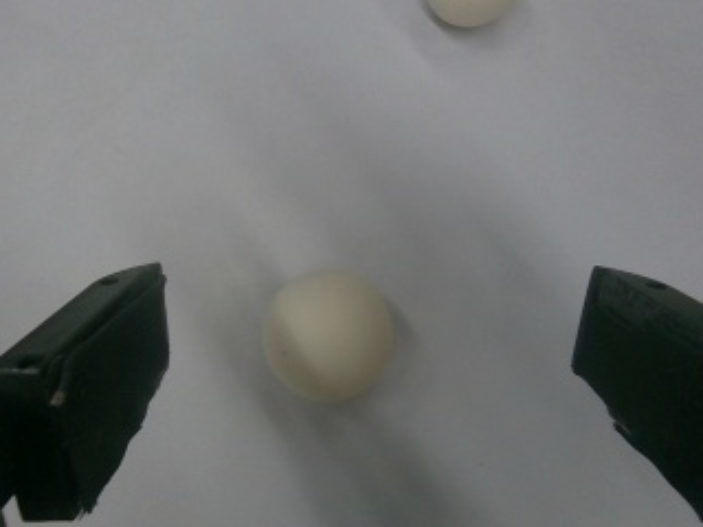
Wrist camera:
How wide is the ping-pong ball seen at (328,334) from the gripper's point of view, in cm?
3.7 centimeters
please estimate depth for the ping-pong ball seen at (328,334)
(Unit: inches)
5.2 inches or so.
